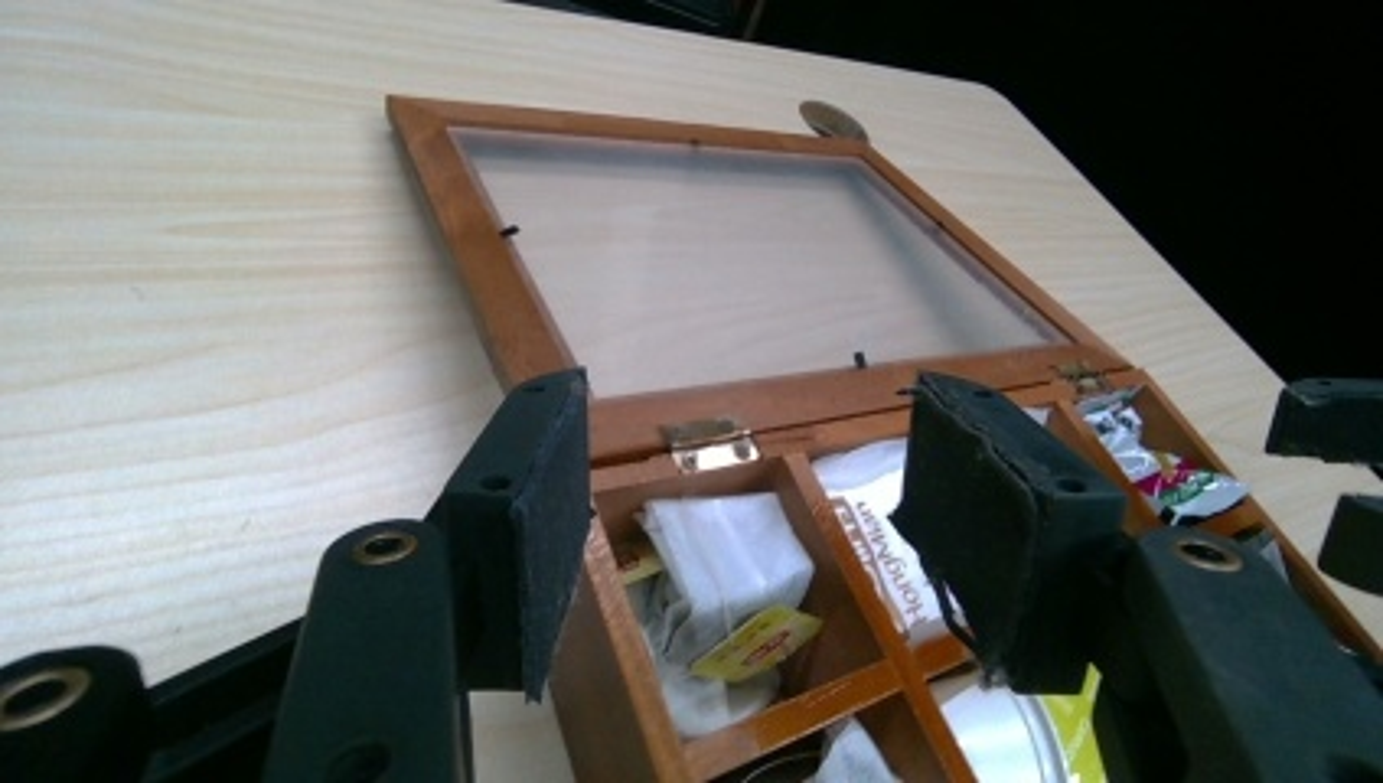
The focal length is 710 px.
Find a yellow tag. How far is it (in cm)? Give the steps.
Location: (751, 644)
Edge pixels: (715, 677), (804, 610)
Size in the image = sqrt((804 - 715)^2 + (677 - 610)^2) = 111 px
Physical size ≈ 2.7 cm
Distance = focal length * physical size / size in the image = 710 * 2.7 / 111 = 17.3 cm
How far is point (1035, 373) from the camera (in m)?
0.262
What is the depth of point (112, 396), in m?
0.182
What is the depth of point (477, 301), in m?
0.199
